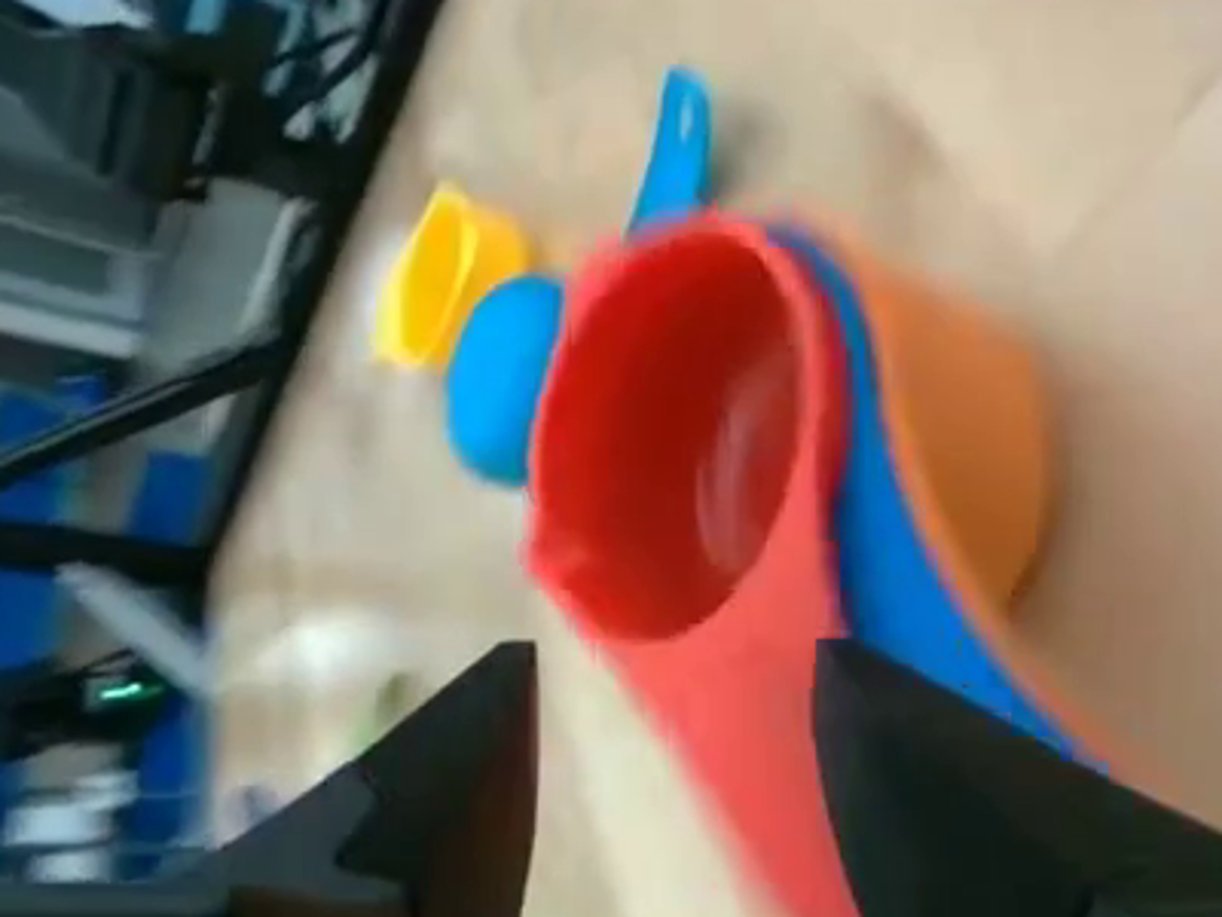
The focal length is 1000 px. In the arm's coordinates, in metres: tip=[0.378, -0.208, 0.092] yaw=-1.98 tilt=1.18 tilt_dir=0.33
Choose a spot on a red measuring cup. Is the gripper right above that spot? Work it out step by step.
Red measuring cup: at (698, 392)
Going straight down, the gripper lands at: (1164, 753)
Gap right in the picture ≈ -0.051 m
Gap up in the picture ≈ 0.075 m
Picture right, in the arm's axes = (cos(yaw), sin(yaw)) = (cos(-1.98), sin(-1.98)) = (-0.398, -0.917)
Picture up, in the arm's axes = (-sin(yaw), cos(yaw)) = (0.917, -0.398)
Move = gap right × picture right + gap up × picture up = -0.051 × (-0.398, -0.917) + 0.075 × (0.917, -0.398) = (0.089, 0.017) m
Target = tip + move = (0.378, -0.208) + (0.089, 0.017) = (0.467, -0.191) m
Length of the move = √(0.089² + 0.017²) = 0.091 m
Lined up (within 0.02 m)? 0.091 ≥ 0.02, so no
